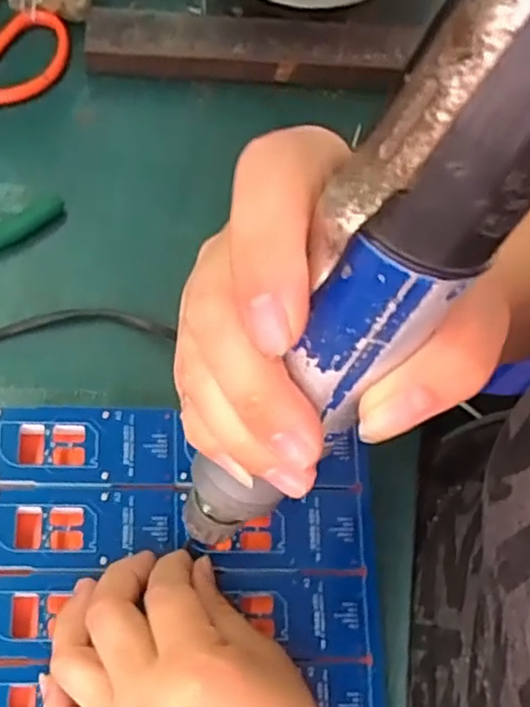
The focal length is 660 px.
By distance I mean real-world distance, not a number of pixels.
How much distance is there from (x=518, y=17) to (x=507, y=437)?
0.144 meters

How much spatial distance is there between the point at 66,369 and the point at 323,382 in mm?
205

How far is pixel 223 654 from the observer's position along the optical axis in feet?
0.730

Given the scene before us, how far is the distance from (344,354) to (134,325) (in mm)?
211

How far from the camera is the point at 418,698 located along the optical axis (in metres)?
0.298

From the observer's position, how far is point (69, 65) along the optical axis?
43.6cm

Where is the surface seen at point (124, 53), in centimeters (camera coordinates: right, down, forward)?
(-8.4, -16.2, 42.6)

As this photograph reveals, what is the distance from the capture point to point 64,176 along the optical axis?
1.312ft

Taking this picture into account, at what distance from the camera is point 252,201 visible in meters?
0.157

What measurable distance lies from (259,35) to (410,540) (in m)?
0.305

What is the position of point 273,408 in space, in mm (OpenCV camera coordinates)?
(1, 16, 177)

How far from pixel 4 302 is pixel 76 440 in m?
0.095

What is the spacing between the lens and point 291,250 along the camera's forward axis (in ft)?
0.507

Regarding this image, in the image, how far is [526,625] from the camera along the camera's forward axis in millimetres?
198

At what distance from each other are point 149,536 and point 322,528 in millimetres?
83

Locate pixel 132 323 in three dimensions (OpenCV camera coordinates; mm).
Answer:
(-73, -13, 364)

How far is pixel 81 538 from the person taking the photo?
29.0 centimetres

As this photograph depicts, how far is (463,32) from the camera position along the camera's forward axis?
5.29 inches
